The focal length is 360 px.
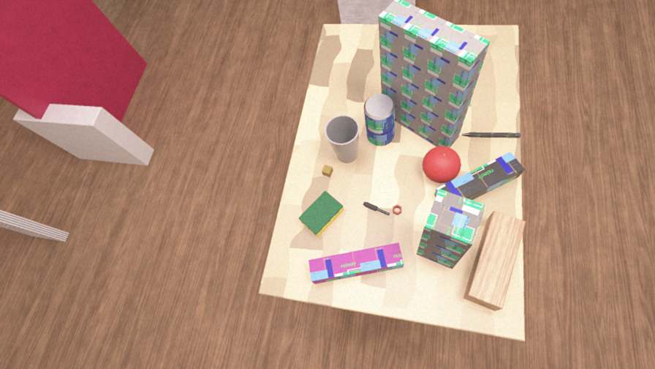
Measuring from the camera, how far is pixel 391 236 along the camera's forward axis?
2.543 ft

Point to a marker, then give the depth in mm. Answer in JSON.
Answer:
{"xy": [492, 135], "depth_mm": 818}

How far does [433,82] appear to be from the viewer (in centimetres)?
66.4

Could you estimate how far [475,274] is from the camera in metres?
0.667

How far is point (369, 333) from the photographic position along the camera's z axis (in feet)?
4.633

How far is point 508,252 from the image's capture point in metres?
0.673

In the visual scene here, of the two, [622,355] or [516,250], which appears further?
[622,355]

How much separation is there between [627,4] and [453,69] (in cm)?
191.5

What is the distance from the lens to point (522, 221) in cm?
69.1

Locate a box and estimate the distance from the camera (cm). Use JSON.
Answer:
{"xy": [485, 178], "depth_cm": 75.1}

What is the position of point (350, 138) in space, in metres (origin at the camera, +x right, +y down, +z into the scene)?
(0.054, -0.109, 0.849)

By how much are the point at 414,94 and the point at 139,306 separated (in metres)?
1.514

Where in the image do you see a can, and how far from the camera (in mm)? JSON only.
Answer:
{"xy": [379, 119], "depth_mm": 756}

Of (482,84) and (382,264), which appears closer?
(382,264)

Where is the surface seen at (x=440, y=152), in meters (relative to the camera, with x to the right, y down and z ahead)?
(0.235, -0.066, 0.754)

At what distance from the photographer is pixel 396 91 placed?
77.7cm

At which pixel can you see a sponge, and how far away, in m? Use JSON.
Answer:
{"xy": [321, 214], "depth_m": 0.792}

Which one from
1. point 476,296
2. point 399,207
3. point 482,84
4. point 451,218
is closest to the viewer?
point 451,218

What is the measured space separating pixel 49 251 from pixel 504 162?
205.9cm

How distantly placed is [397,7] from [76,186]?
1968 millimetres

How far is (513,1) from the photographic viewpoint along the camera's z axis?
1.941 metres
